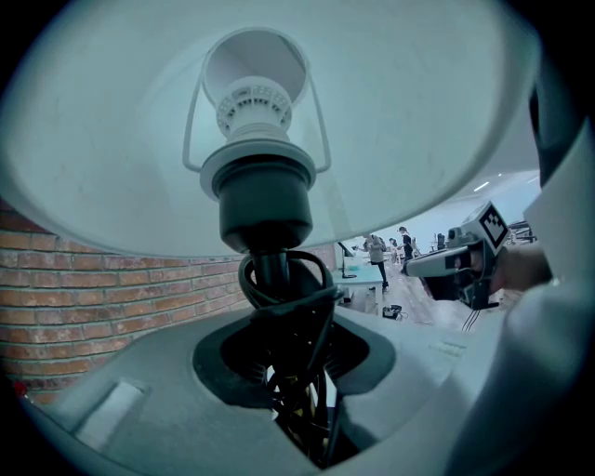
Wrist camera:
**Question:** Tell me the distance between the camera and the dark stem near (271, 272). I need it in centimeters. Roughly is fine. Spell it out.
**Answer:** eight centimetres

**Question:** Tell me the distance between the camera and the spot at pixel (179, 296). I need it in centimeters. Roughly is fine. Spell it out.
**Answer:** forty-seven centimetres

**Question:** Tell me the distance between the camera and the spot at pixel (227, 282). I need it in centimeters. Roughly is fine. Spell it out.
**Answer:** seventy centimetres

